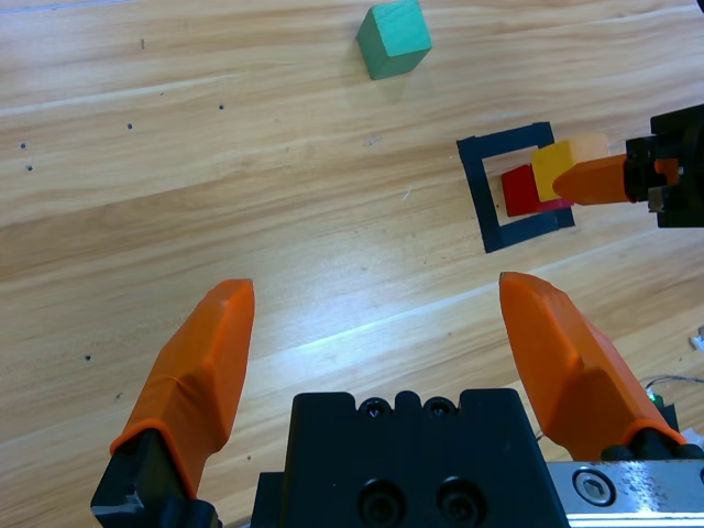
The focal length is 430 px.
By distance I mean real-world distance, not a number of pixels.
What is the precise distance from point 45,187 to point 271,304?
0.176m

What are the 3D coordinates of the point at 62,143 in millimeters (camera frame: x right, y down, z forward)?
(-202, -87, 300)

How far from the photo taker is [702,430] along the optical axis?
0.444 m

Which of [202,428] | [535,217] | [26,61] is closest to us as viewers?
[202,428]

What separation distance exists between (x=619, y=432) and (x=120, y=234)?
317 mm

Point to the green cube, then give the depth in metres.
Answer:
(395,37), 0.325 metres

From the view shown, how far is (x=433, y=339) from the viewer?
0.369 metres

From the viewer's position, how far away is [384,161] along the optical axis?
1.191 ft

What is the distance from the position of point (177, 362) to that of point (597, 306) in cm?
42.3

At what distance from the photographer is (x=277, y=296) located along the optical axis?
33.6 cm

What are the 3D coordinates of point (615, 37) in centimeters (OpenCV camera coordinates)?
(26.7, -23.2, 43.2)

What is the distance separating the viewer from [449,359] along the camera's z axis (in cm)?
37.2

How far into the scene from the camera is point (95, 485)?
29.7 cm

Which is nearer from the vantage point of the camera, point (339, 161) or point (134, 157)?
point (134, 157)

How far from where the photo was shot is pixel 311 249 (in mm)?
344

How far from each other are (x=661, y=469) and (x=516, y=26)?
17.04 inches

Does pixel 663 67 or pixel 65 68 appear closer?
pixel 65 68

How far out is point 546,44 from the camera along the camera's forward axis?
40.9 cm
